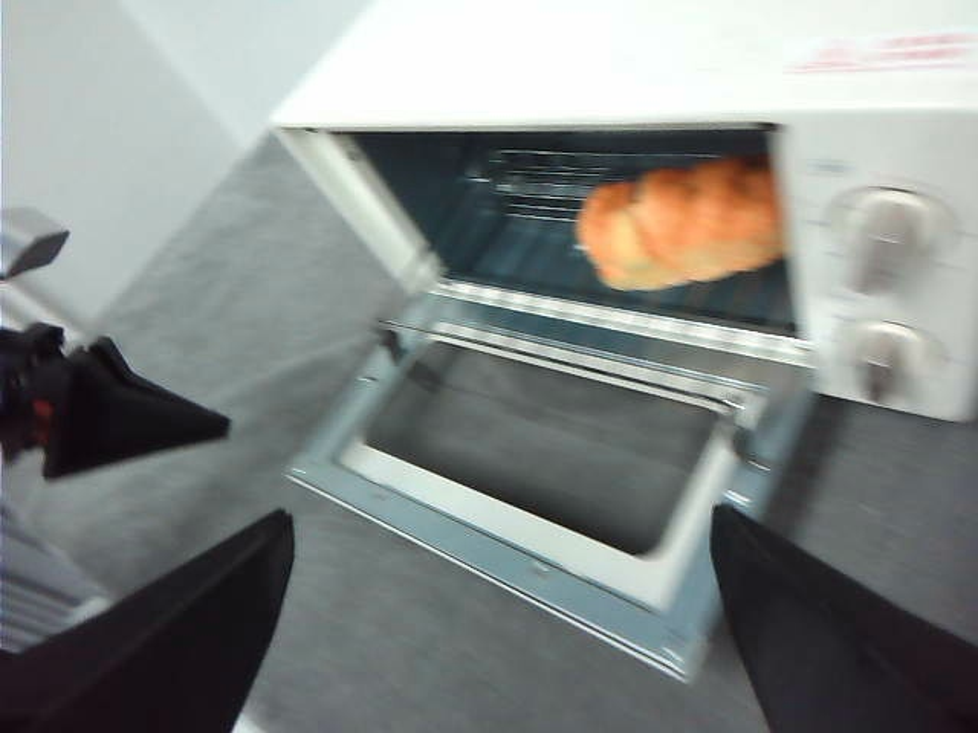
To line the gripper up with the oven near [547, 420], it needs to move 0.030 m right.
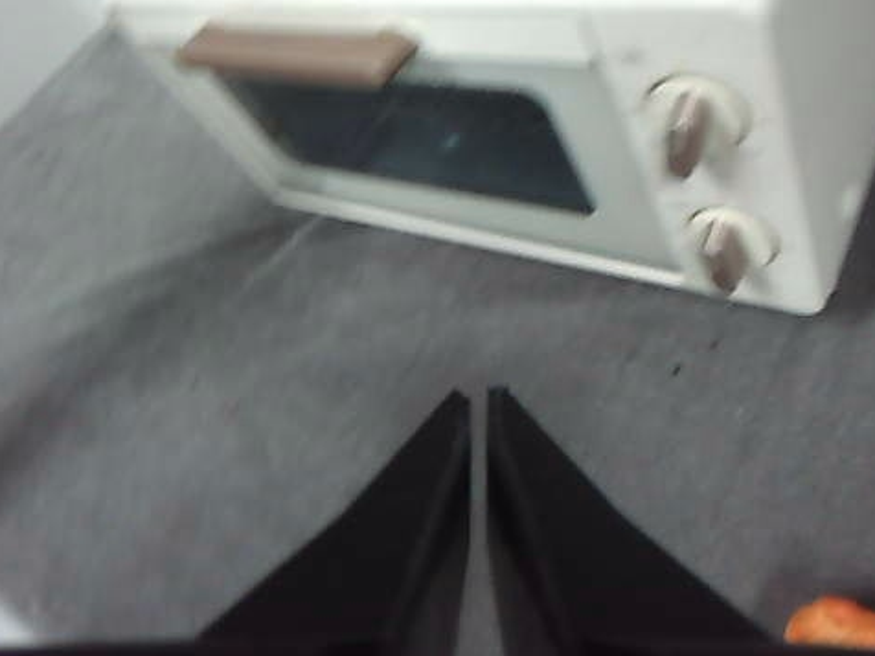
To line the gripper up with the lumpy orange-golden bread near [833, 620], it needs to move 0.125 m right.
